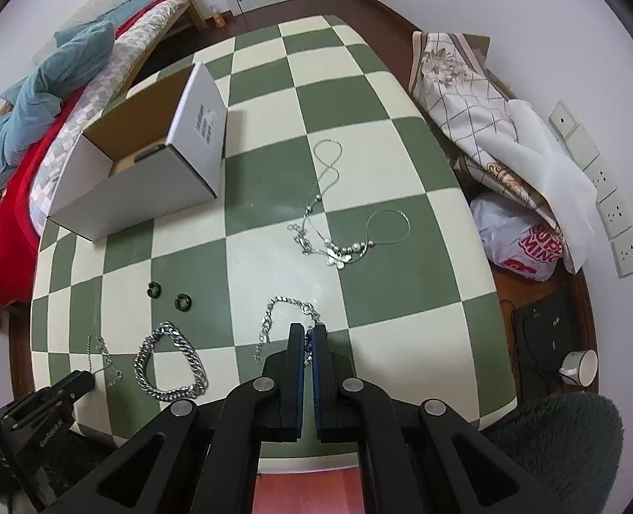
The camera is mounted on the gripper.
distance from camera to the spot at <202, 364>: 6.5 inches
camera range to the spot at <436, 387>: 5.4 inches
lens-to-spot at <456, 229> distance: 6.6 inches
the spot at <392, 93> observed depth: 8.6 inches
